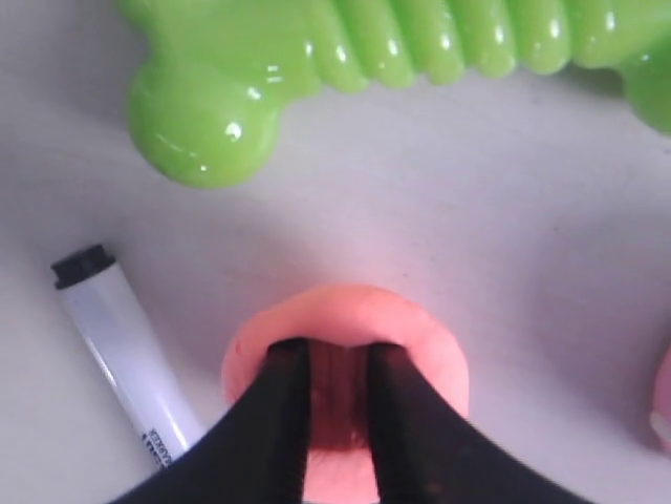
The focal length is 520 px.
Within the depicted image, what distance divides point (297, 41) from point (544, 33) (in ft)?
0.150

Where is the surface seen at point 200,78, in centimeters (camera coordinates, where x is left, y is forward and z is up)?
(2.5, 9.9, 2.9)

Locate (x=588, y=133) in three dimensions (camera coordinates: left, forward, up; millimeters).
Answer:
(-59, 121, 23)

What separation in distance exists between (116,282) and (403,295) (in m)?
0.073

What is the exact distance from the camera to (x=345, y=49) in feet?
0.324

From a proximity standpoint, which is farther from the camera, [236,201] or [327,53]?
[236,201]

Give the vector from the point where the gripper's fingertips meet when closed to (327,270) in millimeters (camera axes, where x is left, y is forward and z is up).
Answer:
(3, 14, 24)

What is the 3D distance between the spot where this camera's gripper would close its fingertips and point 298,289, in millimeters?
27

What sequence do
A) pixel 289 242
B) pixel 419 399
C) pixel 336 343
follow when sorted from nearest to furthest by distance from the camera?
pixel 419 399 → pixel 336 343 → pixel 289 242

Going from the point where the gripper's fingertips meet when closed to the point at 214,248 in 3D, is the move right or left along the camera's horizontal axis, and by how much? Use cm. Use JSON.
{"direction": "left", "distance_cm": 3.3}

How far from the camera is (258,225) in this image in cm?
13.2

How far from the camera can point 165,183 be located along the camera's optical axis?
0.130m

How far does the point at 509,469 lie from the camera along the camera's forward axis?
0.221ft

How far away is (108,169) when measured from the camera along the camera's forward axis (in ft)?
0.428

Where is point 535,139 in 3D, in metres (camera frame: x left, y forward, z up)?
(-0.047, 0.122, 0.022)

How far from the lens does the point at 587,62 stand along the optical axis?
10.1 centimetres

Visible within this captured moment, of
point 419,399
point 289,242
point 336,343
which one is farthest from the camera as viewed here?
point 289,242

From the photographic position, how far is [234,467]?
0.224 feet

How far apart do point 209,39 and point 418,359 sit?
0.249 ft

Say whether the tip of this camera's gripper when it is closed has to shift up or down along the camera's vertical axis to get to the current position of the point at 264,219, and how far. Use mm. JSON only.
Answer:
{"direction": "up", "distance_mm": 37}

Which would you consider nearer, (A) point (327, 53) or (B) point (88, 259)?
(A) point (327, 53)

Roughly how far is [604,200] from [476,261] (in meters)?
0.033

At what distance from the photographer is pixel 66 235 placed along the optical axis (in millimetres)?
136

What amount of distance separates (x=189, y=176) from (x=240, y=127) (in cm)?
1.6

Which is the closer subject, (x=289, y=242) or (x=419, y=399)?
(x=419, y=399)

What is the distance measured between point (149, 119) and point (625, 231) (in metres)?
0.112

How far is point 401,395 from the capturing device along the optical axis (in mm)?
89
